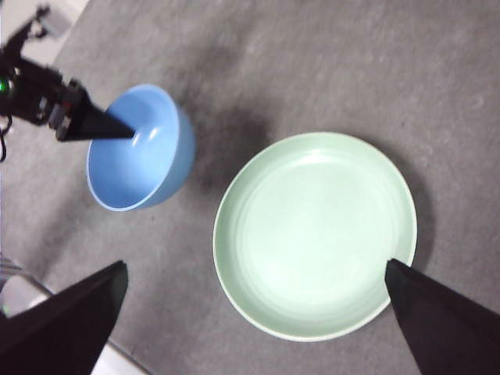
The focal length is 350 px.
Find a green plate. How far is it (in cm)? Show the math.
Location: (315, 215)
Opposite edges: (261, 329), (365, 142)
Size in pixels = √((365 − 261)² + (329 − 142)²) = 214 px
True size ≈ 19.7 cm
Distance = focal length × true size / size in pixels = 350 × 19.7 / 214 = 32.2 cm
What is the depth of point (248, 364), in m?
0.338
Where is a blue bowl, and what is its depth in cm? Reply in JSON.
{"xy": [134, 172], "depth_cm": 41.4}
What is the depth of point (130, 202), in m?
0.379
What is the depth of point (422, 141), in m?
0.333
